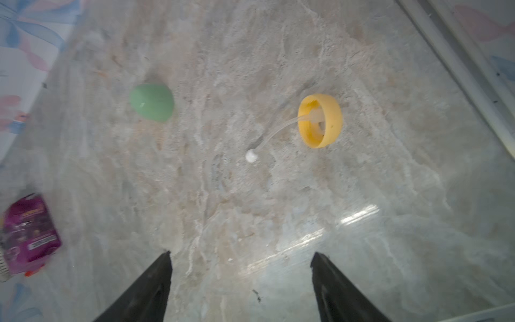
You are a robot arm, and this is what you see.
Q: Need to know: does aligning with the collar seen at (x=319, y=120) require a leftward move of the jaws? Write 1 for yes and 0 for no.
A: 0
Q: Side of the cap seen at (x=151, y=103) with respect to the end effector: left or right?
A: Left.
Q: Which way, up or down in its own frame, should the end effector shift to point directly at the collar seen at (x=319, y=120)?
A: Up.
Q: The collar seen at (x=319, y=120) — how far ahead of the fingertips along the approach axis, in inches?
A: 6.7 inches.
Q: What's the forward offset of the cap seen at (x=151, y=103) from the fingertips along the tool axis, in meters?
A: 0.234 meters.
